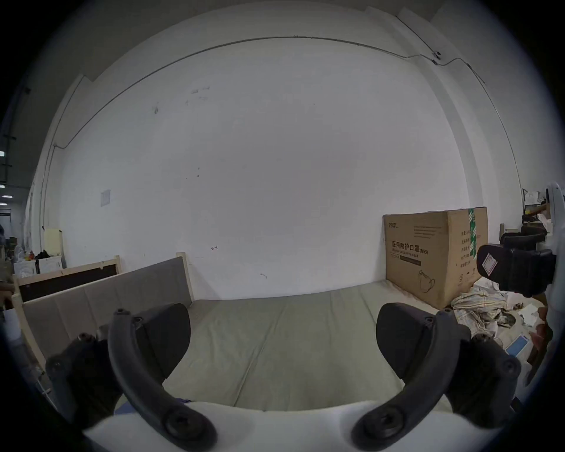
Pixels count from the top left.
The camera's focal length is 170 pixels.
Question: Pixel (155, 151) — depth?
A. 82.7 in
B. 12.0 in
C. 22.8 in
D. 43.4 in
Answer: D

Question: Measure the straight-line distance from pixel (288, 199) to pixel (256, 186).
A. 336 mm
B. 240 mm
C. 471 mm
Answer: B

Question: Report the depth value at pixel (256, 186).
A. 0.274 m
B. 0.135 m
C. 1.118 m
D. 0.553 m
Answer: C

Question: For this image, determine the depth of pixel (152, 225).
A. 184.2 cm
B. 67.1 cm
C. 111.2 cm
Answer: C

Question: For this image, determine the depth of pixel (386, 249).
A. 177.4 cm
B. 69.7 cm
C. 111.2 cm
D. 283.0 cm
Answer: C

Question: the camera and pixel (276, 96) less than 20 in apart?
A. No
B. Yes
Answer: A

